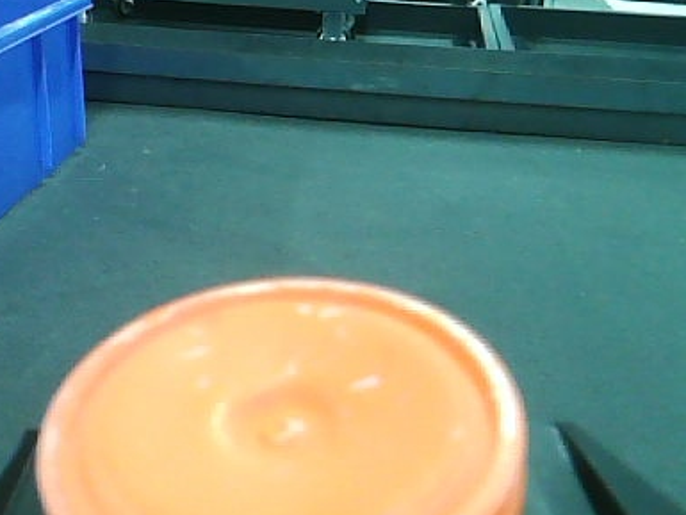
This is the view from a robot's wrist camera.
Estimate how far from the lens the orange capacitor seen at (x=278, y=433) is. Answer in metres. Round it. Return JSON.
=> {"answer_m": 0.09}
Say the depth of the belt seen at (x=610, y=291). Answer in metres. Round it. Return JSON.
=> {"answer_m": 0.75}
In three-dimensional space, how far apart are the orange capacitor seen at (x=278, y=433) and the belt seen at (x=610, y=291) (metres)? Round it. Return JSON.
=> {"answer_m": 0.71}
